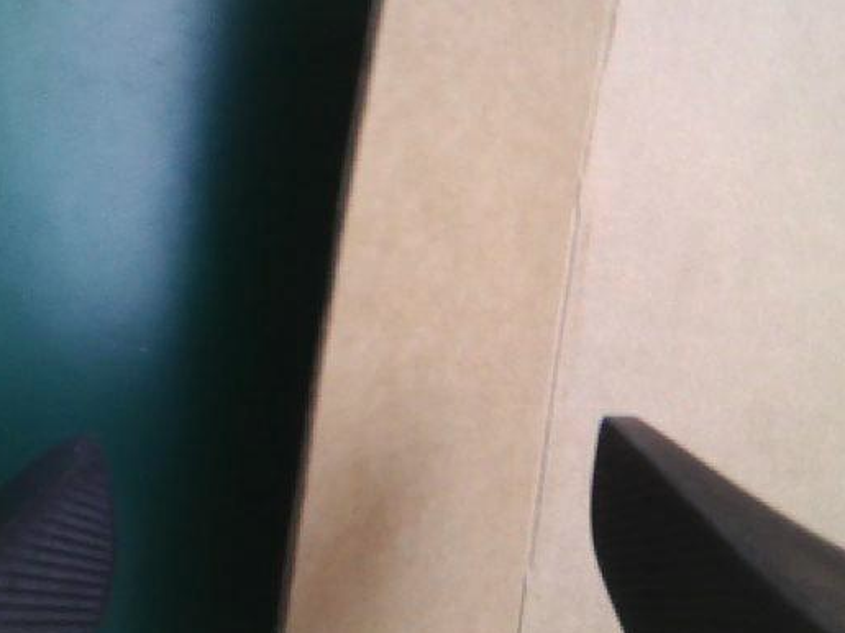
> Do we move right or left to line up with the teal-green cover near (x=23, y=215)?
left
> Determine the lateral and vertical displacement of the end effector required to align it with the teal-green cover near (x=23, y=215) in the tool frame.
5.9 centimeters to the left, 2.9 centimeters up
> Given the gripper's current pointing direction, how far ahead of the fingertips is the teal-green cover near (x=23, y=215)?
about 4.2 centimeters
